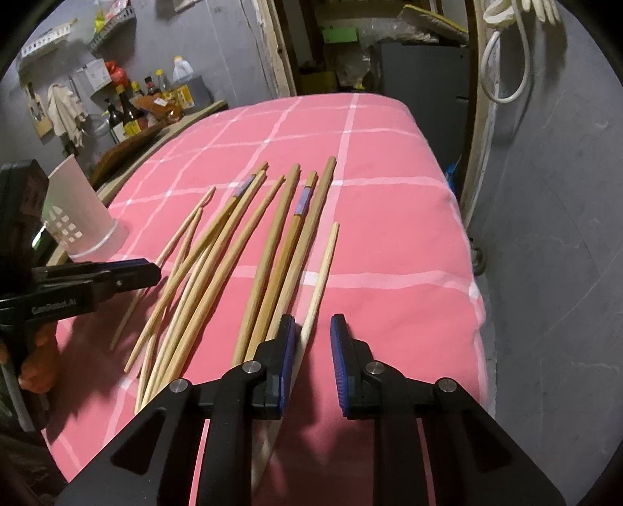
> Which of the spot at (258, 293) or the spot at (344, 455) is the shorter distance from the camera?
Closer: the spot at (344, 455)
> am i right that the spot at (232, 445) is further from camera than the spot at (379, 290)
Yes or no?
no
> Which has more distance from the camera: the spot at (439, 373) or the spot at (174, 332)?
The spot at (174, 332) lies farther out.
> Please verify whether the lens is less than 12 inches from the spot at (222, 367). Yes or no?
yes
